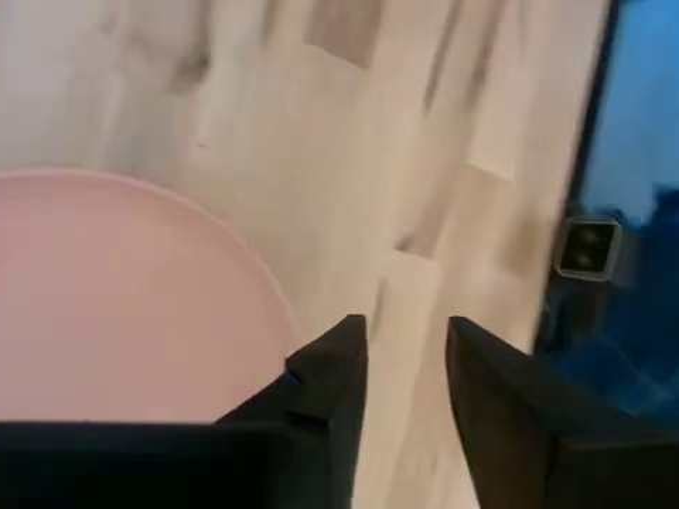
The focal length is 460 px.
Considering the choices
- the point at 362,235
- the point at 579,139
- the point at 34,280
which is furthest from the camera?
the point at 579,139

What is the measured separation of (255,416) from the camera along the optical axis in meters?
0.06

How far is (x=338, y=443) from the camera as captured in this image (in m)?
0.06

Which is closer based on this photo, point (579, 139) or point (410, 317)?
point (410, 317)

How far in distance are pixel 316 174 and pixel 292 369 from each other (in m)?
0.21

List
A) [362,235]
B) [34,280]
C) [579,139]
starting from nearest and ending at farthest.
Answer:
[34,280], [362,235], [579,139]

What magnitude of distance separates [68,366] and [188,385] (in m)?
0.06

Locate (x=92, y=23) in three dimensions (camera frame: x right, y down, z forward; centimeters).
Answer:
(-12.1, -11.4, 22.7)

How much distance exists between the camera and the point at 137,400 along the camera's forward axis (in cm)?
24.0

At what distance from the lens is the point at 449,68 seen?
0.31m

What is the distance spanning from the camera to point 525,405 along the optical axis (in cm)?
6.4

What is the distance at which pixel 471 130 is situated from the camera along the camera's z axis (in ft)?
1.05

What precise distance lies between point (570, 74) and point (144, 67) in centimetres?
30.9

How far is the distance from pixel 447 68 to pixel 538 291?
0.18 m

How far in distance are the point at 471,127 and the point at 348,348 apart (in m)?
0.27

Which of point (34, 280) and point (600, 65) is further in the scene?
point (600, 65)

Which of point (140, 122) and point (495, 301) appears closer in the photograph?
point (140, 122)

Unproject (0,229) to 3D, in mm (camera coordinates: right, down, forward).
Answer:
(-157, -11, 215)

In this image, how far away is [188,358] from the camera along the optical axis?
250 mm

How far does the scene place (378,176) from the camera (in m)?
0.29

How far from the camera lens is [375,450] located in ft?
0.98

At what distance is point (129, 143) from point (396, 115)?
16.0 centimetres

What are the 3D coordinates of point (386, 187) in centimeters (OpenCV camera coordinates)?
(3.1, -4.3, 29.4)
